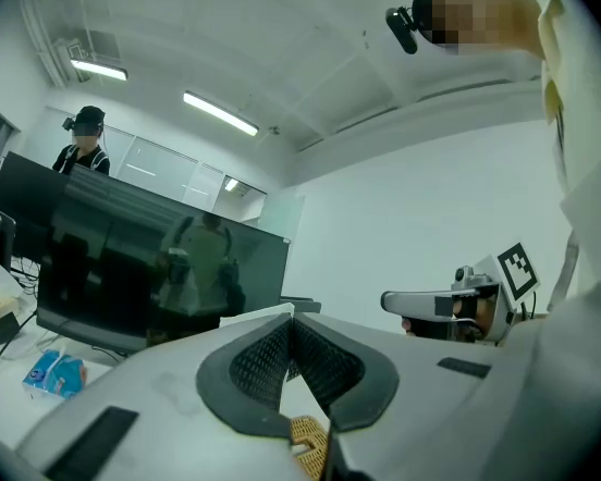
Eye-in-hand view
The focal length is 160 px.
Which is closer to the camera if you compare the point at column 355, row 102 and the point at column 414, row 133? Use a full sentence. The nearer to the camera, of the point at column 355, row 102 and the point at column 414, row 133, is the point at column 414, row 133.
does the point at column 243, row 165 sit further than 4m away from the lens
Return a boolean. false
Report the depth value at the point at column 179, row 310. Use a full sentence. Along the camera's viewing axis, the point at column 179, row 310 is 0.30m out.
